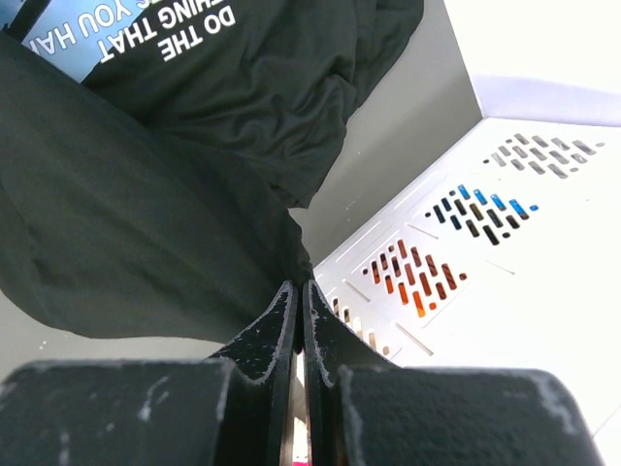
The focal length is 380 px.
Question: Does the gap between the lens and the white slotted rack at 505,223 exceed 70 centimetres? Reply YES or NO.
Answer: NO

Question: Could you check which is nearer to the camera, the spot at pixel 139,230 or the spot at pixel 323,330?
Answer: spot at pixel 323,330

Question: Which is nearer to us in this shot, the spot at pixel 218,264 or the spot at pixel 593,28?
Answer: spot at pixel 218,264

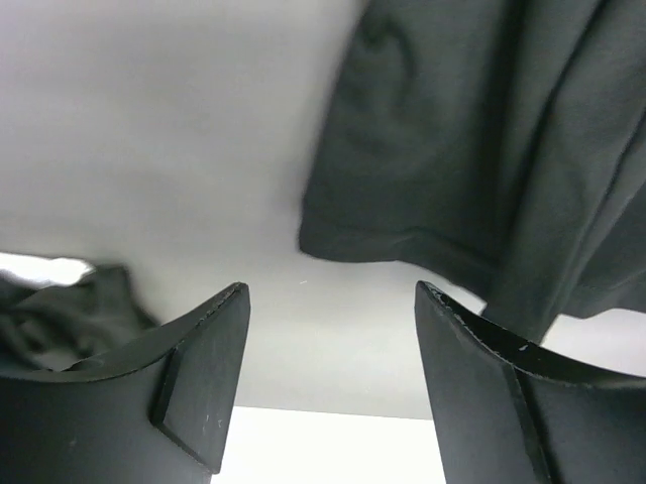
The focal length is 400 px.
Question: Does the gap between the lens and the black cloth at 474,151 exceed 5.8 centimetres? Reply YES or NO.
Answer: YES

Question: Could you check which is nearer to the camera, the spot at pixel 567,74 or the spot at pixel 75,112?
Answer: spot at pixel 567,74

Question: Which is nearer to us in this shot, the spot at pixel 286,357 or the spot at pixel 243,419?
Answer: spot at pixel 286,357

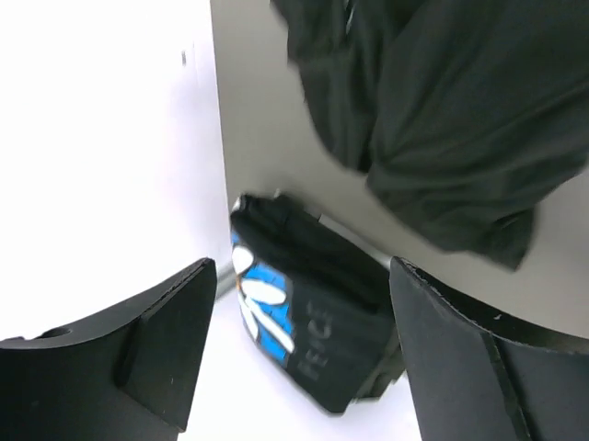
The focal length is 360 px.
Question: Does the gap between the lens and the white wall at 102,138 exceed 44 centimetres? Reply YES or NO.
Answer: NO

Question: Could you check which is nearer to the camera, the spot at pixel 187,163 or the spot at pixel 538,37?
Answer: spot at pixel 538,37

Question: Which is nearer to us in this shot, the spot at pixel 133,250 or the spot at pixel 87,85?
Answer: spot at pixel 87,85

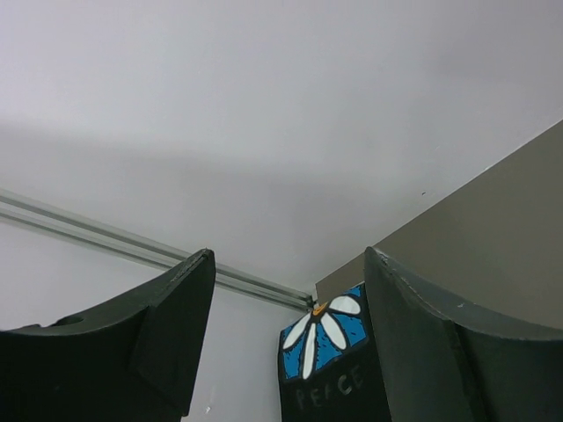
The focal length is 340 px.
Question: Does the gap between the lens and the petal-print shirt at 328,347 exceed 30 centimetres? Reply YES or NO.
Answer: YES

Question: Could you check which is nearer to the camera, the spot at pixel 456,360 or the spot at pixel 395,196?
Answer: spot at pixel 456,360

Question: Which is nearer to us in this shot, the spot at pixel 309,59 or the spot at pixel 169,360?
Answer: spot at pixel 169,360

